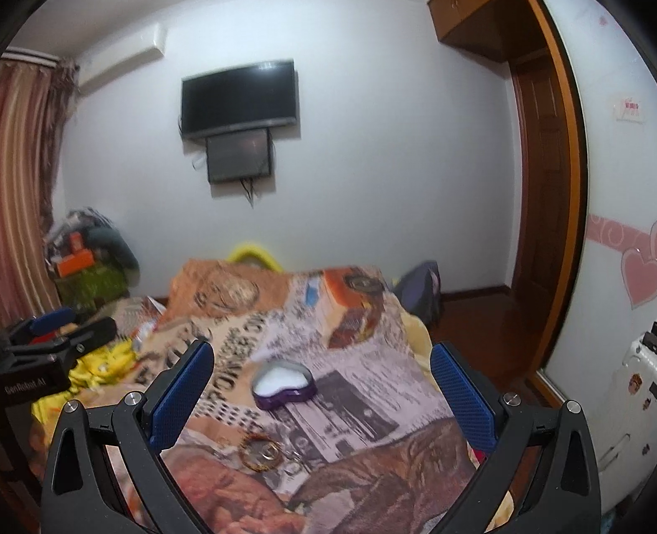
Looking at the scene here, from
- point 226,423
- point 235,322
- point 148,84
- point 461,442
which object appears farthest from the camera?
point 148,84

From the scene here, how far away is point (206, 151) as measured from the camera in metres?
1.30

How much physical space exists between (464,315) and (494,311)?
28.8cm

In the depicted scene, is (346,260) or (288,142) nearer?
(288,142)

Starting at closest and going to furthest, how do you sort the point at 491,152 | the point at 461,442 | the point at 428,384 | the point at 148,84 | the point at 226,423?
the point at 461,442, the point at 226,423, the point at 428,384, the point at 148,84, the point at 491,152

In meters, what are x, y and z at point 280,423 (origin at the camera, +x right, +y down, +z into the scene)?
(-0.066, 0.222, 0.313)

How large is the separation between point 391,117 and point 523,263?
1.49 m

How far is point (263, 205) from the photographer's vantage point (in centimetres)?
151.2

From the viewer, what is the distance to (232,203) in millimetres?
1486

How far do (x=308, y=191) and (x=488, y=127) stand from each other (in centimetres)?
145.4

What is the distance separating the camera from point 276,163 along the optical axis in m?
1.44

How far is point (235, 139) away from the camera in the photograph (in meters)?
1.30

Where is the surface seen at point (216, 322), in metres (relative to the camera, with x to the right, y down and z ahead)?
(-0.302, 0.150, 0.645)

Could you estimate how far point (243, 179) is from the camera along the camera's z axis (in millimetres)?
1449

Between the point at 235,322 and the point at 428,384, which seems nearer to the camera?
the point at 428,384

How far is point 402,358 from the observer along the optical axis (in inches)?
19.09

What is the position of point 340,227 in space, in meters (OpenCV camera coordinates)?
(0.076, -0.244, 1.602)

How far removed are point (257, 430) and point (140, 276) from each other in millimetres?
1798

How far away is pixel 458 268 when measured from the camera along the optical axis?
5.872 feet

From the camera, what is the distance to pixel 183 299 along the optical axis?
0.73m

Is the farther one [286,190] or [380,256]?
[380,256]

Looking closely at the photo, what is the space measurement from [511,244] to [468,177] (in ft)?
2.37

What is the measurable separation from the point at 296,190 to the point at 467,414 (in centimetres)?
153.6
